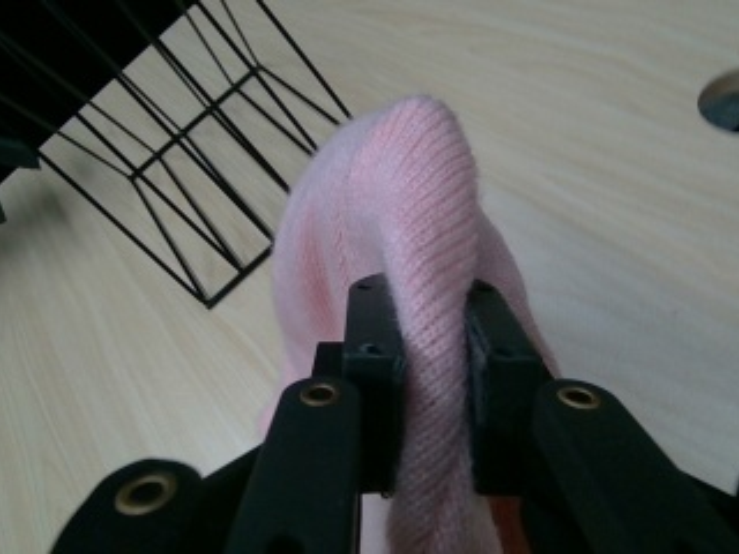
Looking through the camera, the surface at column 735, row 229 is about 9.6 inches away.
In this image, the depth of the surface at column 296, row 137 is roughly 15.7 inches.
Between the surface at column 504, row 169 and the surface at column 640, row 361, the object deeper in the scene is the surface at column 504, row 169.
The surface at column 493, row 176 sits 12.3 inches from the camera.
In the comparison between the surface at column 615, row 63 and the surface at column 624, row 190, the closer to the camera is the surface at column 624, row 190.
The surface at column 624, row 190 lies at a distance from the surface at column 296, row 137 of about 9.5 inches.
